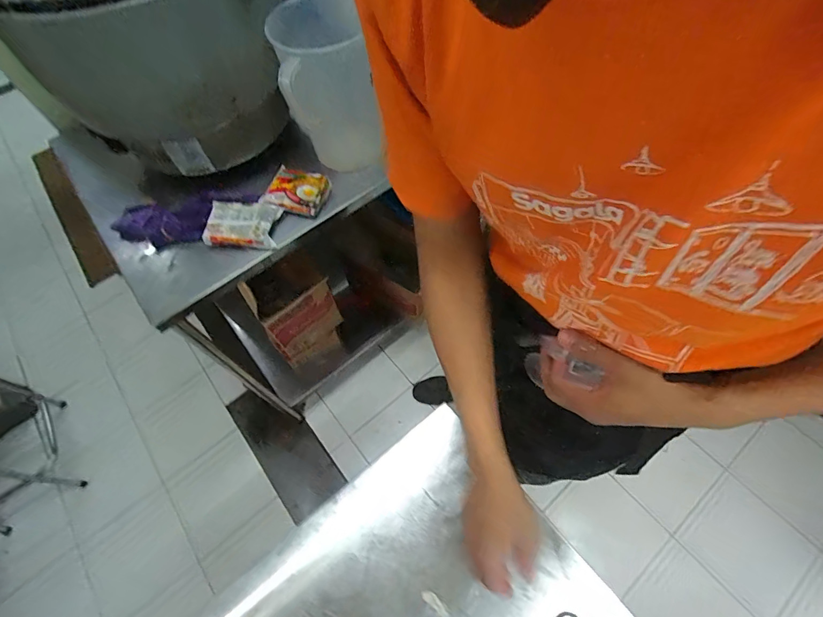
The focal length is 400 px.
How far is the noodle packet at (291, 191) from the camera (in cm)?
80.4
